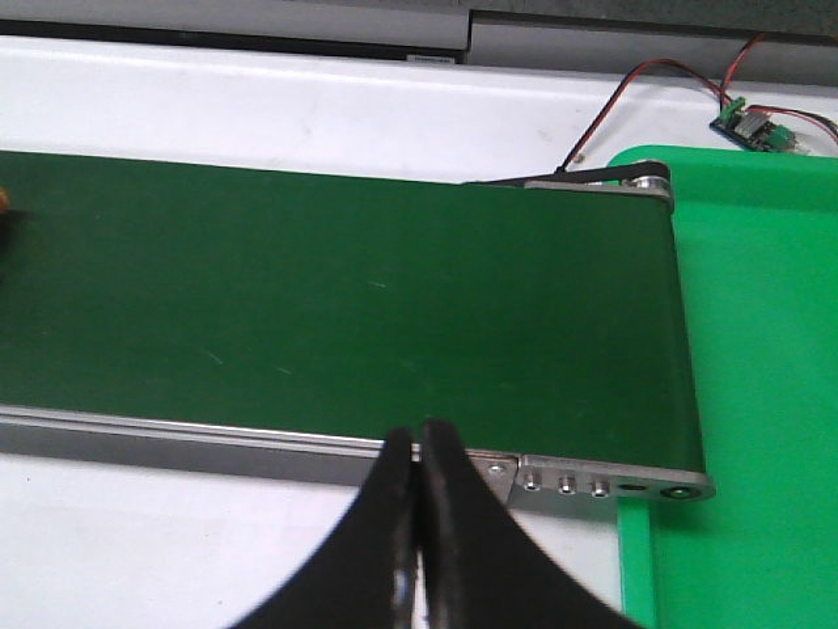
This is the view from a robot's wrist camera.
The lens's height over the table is 32.9 cm.
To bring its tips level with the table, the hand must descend 21.3 cm.
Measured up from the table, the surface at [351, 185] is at 6.6 cm.
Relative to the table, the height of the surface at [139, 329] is 6.6 cm.
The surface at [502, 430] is 6.6 cm above the table.
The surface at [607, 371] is 6.7 cm above the table.
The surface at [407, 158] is 0.0 cm above the table.
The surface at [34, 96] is 0.0 cm above the table.
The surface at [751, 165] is 3.2 cm above the table.
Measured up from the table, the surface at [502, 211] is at 6.7 cm.
